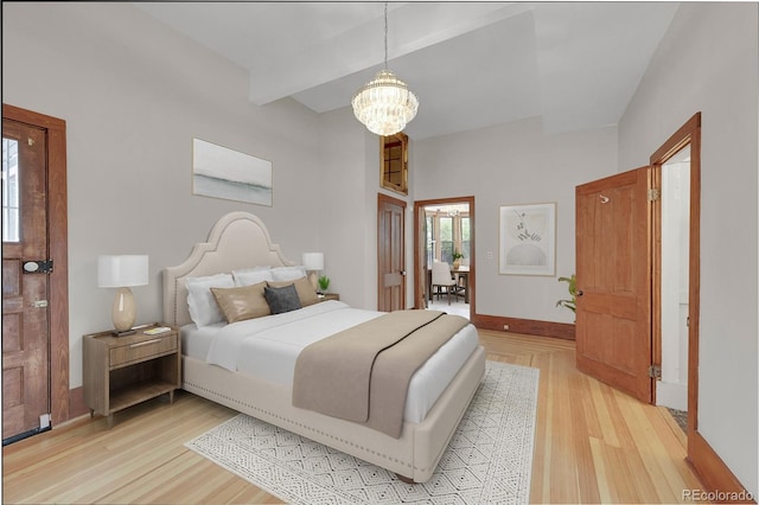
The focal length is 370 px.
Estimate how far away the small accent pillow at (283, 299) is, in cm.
341.4
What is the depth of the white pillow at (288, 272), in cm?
404.7
